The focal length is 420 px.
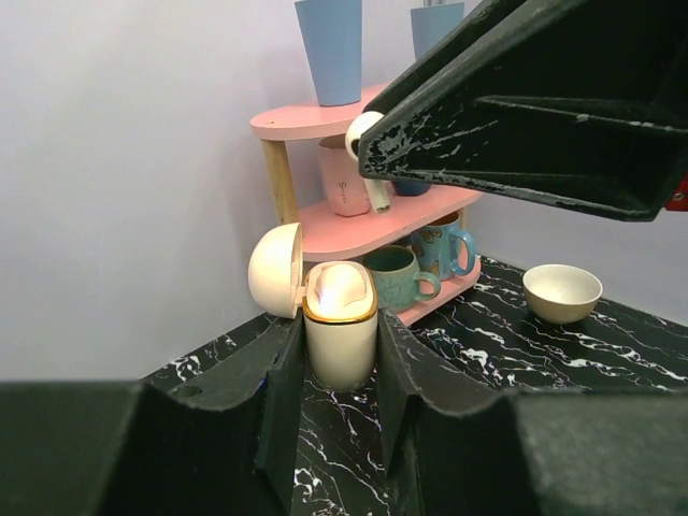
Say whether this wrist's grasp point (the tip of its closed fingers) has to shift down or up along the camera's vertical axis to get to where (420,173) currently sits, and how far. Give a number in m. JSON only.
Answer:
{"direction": "up", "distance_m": 0.045}

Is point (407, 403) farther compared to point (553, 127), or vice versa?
point (553, 127)

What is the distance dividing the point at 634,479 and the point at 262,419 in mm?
50

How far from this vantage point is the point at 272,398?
0.07m

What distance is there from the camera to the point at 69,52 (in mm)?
479

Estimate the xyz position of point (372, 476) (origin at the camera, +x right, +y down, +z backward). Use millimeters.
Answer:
(31, 250, -485)

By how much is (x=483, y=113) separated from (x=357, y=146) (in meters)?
0.04

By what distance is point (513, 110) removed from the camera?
0.11m

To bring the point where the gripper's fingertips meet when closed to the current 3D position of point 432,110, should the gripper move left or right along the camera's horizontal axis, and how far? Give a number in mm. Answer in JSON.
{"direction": "right", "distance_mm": 25}

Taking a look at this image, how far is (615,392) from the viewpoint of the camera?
0.03m

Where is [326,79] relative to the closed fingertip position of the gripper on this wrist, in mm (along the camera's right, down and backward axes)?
(-24, -265, -411)

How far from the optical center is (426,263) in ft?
2.47

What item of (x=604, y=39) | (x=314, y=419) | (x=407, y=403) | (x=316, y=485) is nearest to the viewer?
(x=407, y=403)

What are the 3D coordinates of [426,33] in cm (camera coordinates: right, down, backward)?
(11.9, -33.6, -61.2)

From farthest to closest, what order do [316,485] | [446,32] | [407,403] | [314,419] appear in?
[446,32], [314,419], [316,485], [407,403]

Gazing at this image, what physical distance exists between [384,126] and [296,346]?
0.06 meters

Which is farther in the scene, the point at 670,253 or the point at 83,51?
the point at 670,253

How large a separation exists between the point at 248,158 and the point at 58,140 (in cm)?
25.9

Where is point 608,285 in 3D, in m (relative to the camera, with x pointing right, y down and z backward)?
(0.483, 0.043, -0.762)

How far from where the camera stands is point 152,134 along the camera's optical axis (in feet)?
1.86

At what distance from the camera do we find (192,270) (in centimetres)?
67.2

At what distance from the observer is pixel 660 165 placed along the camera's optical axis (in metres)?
0.10

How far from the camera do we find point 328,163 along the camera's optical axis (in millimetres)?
611

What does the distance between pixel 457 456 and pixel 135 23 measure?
2.049 ft

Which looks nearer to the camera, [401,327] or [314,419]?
[401,327]

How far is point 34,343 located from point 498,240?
0.84 meters

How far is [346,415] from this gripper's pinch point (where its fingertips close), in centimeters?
45.7
